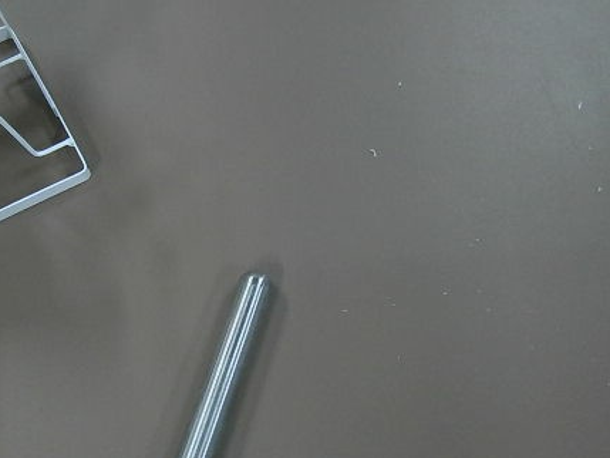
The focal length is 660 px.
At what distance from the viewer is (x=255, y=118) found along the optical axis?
19.87 inches

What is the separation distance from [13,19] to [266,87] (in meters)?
0.20

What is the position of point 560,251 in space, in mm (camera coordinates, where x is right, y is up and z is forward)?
(192, -17, 500)

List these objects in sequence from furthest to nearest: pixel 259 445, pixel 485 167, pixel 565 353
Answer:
pixel 485 167 → pixel 565 353 → pixel 259 445

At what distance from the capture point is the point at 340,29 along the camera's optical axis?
537 millimetres

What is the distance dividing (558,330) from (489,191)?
115 millimetres

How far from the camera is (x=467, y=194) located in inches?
19.91

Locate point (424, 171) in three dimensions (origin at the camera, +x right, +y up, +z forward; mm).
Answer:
(91, 44, 507)

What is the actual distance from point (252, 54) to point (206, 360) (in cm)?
23.9

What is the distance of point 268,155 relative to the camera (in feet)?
1.63

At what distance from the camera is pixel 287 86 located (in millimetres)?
516

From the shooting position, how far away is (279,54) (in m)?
0.52

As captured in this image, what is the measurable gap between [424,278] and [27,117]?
1.024 feet

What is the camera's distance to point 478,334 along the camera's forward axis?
0.47 metres

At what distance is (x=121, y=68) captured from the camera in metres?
0.50

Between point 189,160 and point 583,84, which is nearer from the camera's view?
point 189,160

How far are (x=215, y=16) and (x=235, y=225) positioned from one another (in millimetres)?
173

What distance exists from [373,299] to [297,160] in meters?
0.12

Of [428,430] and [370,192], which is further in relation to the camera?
[370,192]

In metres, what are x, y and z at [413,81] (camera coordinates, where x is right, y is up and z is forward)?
(0.085, 0.116, 0.530)

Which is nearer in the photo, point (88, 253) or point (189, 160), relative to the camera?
point (88, 253)

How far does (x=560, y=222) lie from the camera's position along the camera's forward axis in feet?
1.67

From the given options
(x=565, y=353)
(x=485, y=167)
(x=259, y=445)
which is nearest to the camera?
(x=259, y=445)
